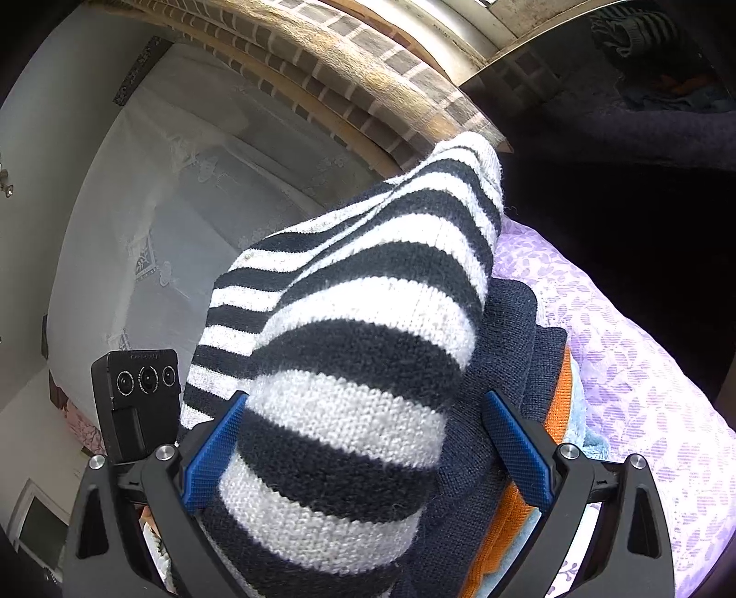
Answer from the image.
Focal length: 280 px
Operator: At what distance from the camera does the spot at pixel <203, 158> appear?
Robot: Maybe 66.1 cm.
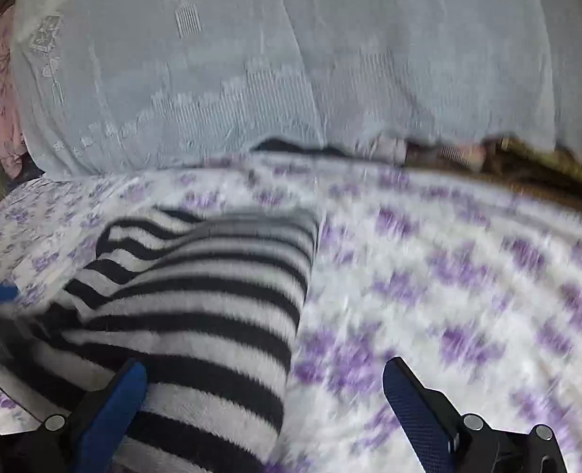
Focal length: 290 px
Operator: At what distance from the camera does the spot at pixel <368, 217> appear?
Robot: Maybe 31.9 cm.
